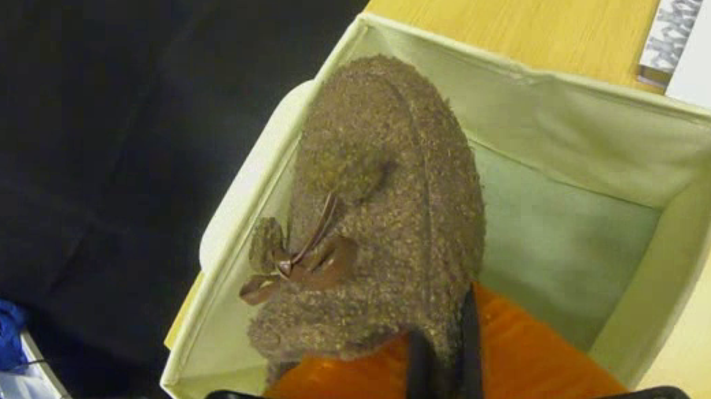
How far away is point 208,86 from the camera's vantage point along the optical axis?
2.405 feet

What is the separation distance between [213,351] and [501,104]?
22.5 centimetres

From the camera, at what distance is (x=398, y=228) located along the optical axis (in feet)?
0.420

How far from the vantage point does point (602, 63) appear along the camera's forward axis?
0.996 feet

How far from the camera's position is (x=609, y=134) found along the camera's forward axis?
0.183m

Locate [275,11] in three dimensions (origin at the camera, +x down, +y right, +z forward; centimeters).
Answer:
(-36.8, -15.5, 72.1)

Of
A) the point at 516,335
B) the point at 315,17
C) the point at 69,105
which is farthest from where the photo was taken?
the point at 315,17

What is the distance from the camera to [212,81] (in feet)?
2.400

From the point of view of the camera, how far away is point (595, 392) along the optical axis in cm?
8.1

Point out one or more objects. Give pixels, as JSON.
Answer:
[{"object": "bow", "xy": [327, 263]}, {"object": "open cream fabric storage box", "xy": [680, 205]}]

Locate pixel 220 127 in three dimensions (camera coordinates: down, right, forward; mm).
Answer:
(-141, -254, 803)

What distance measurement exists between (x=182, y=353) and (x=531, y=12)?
0.401 m

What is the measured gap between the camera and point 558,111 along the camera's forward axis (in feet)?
0.621

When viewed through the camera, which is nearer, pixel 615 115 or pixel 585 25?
pixel 615 115

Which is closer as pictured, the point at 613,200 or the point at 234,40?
the point at 613,200

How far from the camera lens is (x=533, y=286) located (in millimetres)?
294

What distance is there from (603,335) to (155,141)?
2.381 ft

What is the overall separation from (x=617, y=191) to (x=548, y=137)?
83 mm
